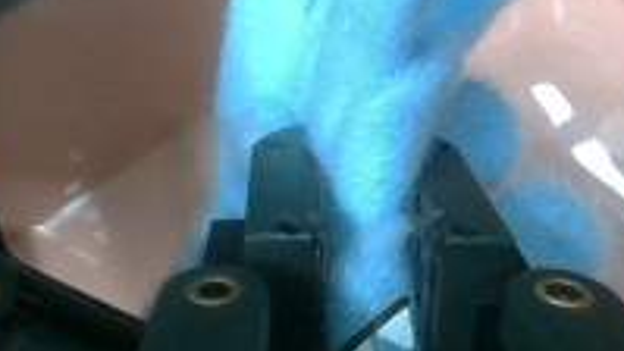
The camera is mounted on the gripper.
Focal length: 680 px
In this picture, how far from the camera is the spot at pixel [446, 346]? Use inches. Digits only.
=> 3.1
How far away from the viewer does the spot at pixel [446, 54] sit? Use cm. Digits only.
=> 9.1
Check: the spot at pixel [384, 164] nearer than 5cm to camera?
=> no
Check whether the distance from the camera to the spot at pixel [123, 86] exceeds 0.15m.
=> yes
